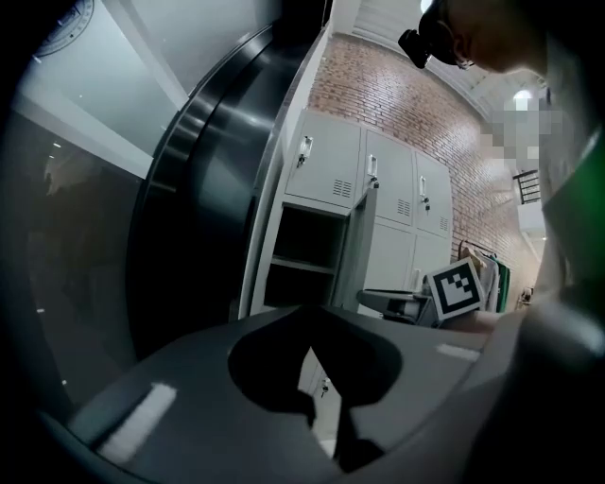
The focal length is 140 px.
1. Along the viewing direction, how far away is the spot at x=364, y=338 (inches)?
It's roughly 2.2 inches from the lens.
